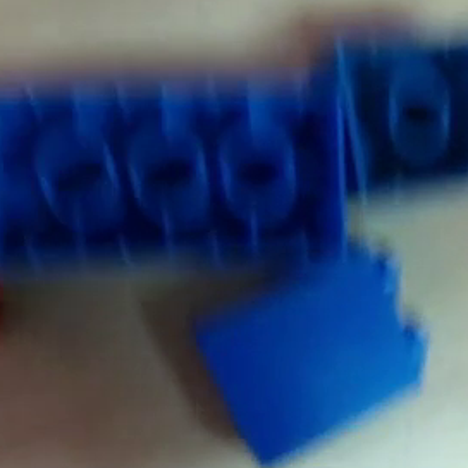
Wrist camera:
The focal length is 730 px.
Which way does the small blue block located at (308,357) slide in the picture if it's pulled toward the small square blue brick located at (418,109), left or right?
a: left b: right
b: right

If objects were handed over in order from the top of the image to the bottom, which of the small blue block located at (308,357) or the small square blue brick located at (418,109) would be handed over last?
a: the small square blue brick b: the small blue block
b: the small blue block

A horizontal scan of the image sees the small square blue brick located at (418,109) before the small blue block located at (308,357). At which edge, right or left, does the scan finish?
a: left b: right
a: left

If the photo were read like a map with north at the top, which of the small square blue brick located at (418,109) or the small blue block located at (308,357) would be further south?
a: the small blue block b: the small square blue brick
a: the small blue block

